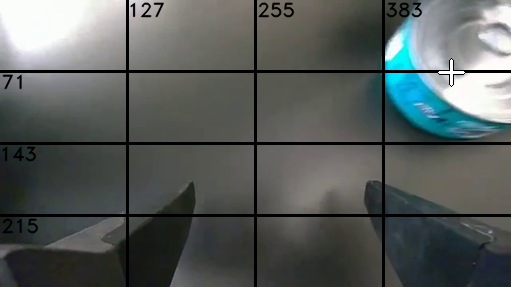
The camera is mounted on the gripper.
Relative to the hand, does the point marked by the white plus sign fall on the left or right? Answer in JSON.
{"value": "right"}
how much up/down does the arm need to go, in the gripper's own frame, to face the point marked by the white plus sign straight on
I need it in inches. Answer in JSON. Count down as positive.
{"down_in": -1.8}
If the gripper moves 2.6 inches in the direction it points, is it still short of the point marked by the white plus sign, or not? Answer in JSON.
{"value": false}
